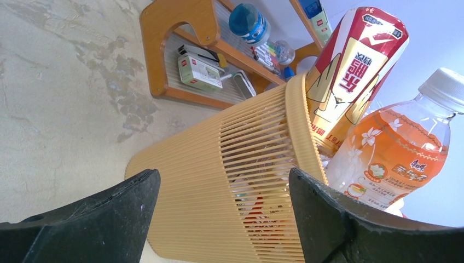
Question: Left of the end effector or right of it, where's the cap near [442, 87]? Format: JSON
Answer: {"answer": "right"}

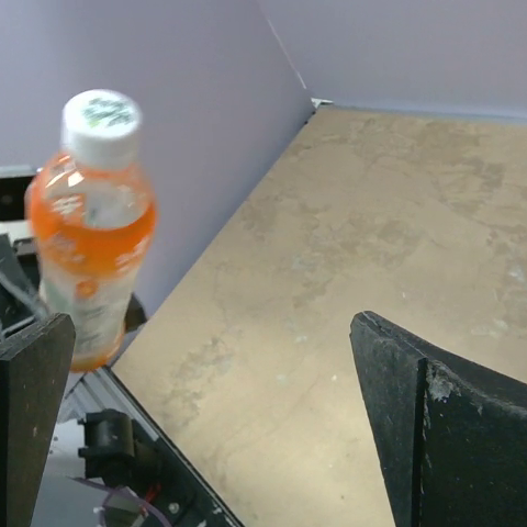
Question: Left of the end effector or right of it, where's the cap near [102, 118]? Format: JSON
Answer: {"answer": "left"}

